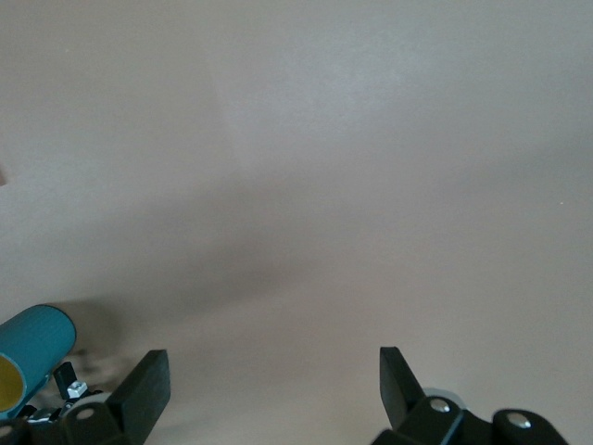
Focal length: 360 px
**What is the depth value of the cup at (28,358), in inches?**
About 15.0 in.

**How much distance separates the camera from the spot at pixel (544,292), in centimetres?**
About 46.9 cm.

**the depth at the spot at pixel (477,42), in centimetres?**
About 39.3 cm.

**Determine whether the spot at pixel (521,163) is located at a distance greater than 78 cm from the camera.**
No.

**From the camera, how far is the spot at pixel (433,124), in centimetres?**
About 41.3 cm.

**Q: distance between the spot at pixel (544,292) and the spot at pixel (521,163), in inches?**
About 7.0 in.

